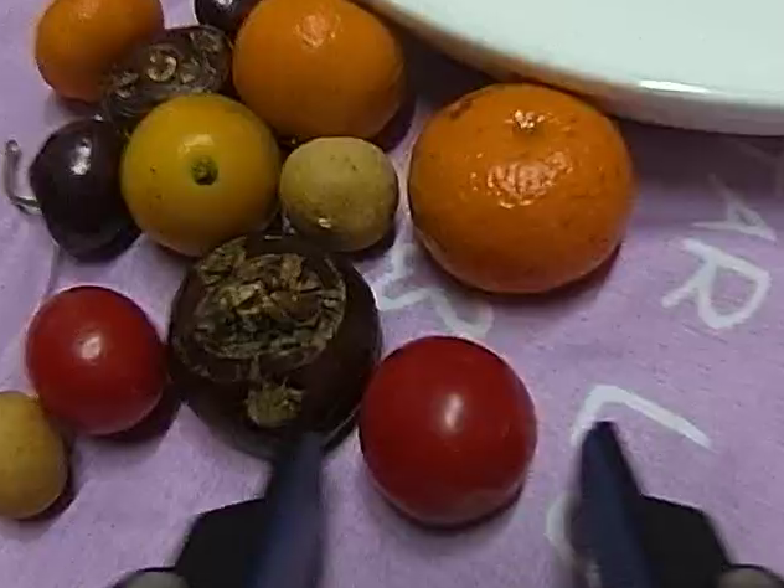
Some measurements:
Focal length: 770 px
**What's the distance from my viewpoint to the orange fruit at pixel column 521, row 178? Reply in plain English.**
Relative to the camera, the orange fruit at pixel column 521, row 178 sits at a depth of 5.5 inches.

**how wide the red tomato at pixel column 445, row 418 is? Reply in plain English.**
The red tomato at pixel column 445, row 418 is approximately 1.1 inches in width.

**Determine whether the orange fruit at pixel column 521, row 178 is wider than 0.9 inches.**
yep

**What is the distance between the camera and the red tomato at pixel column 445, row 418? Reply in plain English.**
Seen from the camera, the red tomato at pixel column 445, row 418 lies at a depth of 4.6 inches.

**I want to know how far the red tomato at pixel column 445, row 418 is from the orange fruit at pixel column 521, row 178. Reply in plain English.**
The vector from the red tomato at pixel column 445, row 418 to the orange fruit at pixel column 521, row 178 has a length of 1.8 inches.

